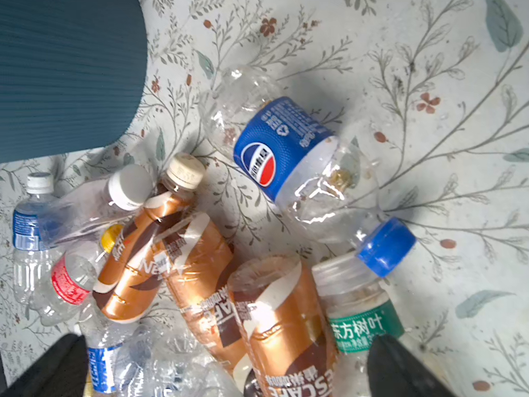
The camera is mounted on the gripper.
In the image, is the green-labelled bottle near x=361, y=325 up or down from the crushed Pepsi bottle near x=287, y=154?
down
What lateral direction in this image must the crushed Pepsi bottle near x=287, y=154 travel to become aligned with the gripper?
left
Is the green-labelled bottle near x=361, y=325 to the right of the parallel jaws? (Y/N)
Y
